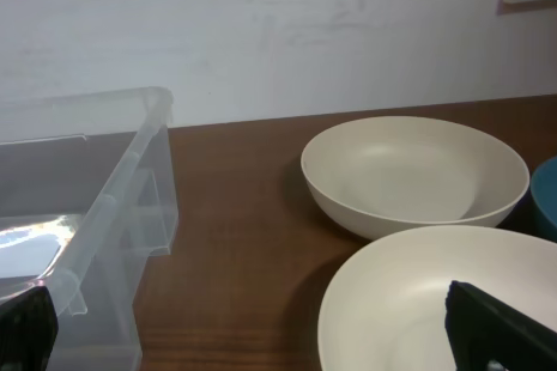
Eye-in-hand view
To drag the container seen at [26, 202] toward the centre of the photo, which way should it be pulled, left or right?
=> Right.
If you ran np.flipud on the photo, which side would the white bowl seen at [405, 172] appear on, left or right?
=> Right.
